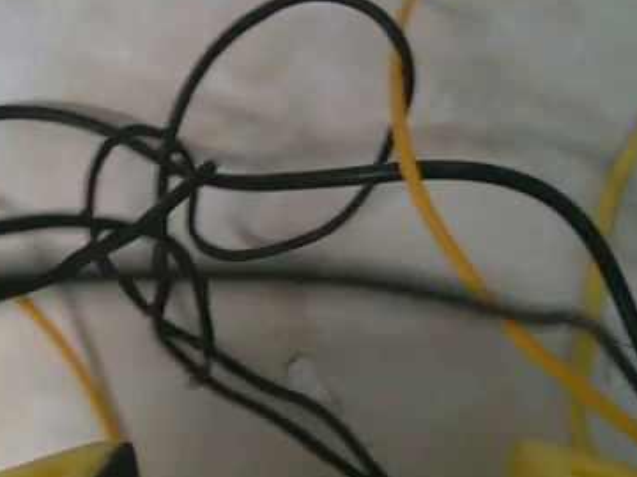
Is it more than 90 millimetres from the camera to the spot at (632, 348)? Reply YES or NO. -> YES
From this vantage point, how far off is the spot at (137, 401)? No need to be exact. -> 11 centimetres
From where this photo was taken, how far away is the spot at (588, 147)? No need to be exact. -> 12 centimetres
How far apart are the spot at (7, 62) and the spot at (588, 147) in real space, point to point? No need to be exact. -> 10 centimetres
